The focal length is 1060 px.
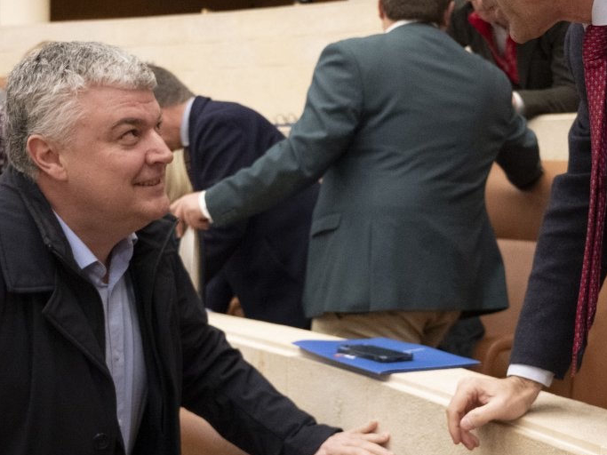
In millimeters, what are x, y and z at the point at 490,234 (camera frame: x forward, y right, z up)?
(2411, 426, -16)

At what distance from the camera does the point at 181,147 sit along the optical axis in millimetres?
2720

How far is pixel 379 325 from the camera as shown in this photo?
2.28m

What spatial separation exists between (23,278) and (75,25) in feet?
24.9

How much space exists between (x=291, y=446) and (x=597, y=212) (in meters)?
0.58

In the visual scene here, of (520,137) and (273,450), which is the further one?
(520,137)

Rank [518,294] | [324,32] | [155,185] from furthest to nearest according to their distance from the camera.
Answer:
[324,32] → [518,294] → [155,185]

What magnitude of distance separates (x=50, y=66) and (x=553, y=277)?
758 millimetres

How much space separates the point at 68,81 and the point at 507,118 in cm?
118

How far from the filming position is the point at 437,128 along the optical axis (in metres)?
2.21

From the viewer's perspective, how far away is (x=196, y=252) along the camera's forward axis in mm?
2818

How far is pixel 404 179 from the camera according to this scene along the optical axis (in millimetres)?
2205

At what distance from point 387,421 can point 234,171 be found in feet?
3.78

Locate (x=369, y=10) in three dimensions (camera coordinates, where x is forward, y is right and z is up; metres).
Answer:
(7.51, 0.46, 1.52)

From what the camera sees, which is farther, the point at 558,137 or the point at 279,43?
the point at 279,43

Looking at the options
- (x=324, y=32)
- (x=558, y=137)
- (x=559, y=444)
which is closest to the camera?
(x=559, y=444)

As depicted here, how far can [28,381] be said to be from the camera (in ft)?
4.56

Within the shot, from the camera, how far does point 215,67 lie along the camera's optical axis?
27.2ft

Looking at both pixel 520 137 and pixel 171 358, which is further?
pixel 520 137

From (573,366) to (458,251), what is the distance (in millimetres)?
906

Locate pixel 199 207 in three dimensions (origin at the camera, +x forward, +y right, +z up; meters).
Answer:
(2.19, -0.21, 0.04)

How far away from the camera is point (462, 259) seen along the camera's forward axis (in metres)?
2.27

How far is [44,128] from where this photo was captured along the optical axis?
149 centimetres
